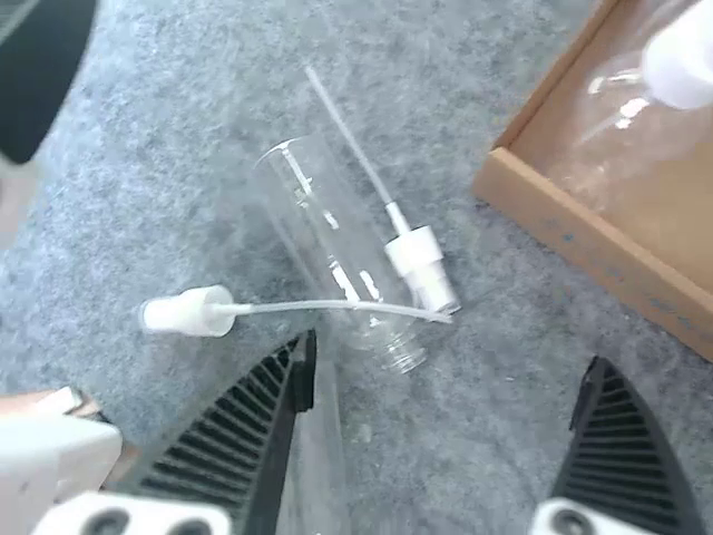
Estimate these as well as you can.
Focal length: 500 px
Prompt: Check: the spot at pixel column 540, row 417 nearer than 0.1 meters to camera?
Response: No

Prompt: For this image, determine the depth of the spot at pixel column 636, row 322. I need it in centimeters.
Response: 23.1

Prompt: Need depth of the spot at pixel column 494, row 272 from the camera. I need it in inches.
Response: 9.4

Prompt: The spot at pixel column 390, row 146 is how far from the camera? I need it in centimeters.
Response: 25.5

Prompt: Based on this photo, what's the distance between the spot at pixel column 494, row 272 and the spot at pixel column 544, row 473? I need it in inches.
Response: 3.6

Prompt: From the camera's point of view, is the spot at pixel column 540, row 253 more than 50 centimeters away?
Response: No

